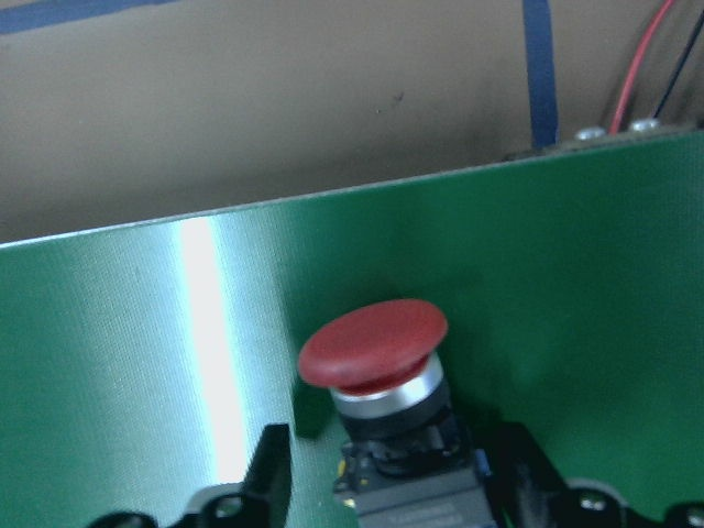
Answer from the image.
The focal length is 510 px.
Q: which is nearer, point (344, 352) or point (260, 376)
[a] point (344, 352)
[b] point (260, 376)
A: a
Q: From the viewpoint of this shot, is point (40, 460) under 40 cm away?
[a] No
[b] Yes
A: b
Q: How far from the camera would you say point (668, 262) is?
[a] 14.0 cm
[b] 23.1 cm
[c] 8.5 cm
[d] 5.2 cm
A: a
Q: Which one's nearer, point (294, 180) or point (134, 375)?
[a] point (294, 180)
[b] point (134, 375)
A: b
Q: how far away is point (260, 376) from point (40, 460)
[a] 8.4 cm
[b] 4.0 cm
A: a
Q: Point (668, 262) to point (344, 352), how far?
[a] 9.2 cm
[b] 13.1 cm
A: a
